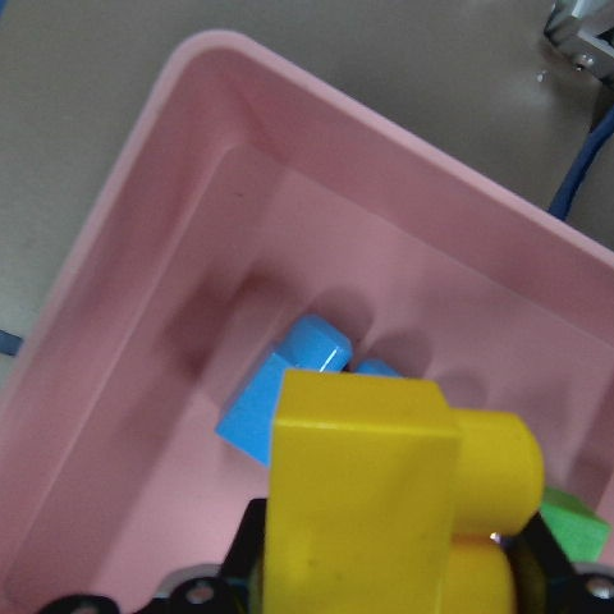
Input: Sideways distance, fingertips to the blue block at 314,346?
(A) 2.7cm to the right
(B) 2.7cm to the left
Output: B
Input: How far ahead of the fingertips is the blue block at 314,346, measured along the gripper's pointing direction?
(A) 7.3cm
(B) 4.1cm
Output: A
